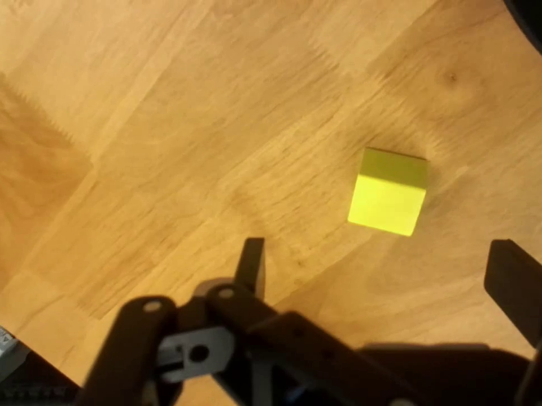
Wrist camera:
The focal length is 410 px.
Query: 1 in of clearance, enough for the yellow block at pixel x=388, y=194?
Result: no
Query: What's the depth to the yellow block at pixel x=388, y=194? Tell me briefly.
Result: Roughly 8.3 in from the viewpoint.
